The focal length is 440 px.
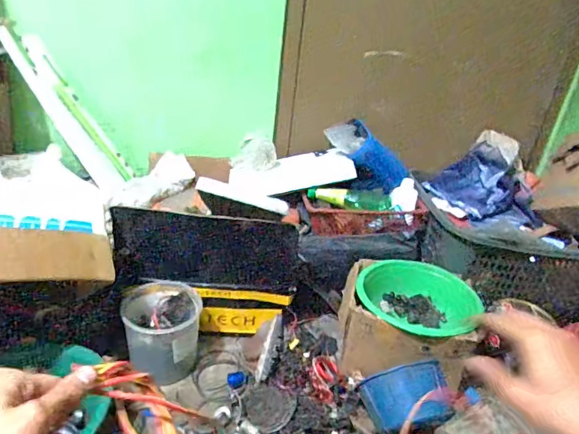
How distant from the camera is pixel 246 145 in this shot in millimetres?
1232

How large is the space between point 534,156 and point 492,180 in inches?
9.91

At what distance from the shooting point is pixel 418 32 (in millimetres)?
1253

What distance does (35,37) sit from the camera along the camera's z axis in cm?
108.2

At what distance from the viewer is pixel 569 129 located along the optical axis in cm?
144.9

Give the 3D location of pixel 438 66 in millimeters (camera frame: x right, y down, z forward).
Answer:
(433, -438, 1287)

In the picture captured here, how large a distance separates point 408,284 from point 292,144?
53.1cm

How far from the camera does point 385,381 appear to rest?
872 mm

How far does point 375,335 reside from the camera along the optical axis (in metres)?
0.966

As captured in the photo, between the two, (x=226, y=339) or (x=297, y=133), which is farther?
(x=297, y=133)

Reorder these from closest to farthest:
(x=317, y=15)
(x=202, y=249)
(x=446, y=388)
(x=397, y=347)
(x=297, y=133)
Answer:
(x=446, y=388) → (x=397, y=347) → (x=202, y=249) → (x=317, y=15) → (x=297, y=133)

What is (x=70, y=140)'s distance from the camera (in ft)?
3.657

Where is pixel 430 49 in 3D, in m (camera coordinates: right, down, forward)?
(0.400, -0.474, 1.250)

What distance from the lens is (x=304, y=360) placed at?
1.018 metres

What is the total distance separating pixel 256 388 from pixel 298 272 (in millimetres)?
316

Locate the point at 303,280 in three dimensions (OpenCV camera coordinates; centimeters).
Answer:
(3.7, 16.7, 116.0)

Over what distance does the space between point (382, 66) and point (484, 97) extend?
0.335 metres

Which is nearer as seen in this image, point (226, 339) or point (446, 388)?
point (446, 388)

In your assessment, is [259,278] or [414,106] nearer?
[259,278]

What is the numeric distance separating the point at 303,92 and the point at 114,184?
0.589m

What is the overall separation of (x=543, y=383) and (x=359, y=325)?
0.638m

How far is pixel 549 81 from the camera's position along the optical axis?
1385 millimetres

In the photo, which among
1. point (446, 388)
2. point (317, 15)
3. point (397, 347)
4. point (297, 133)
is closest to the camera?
point (446, 388)
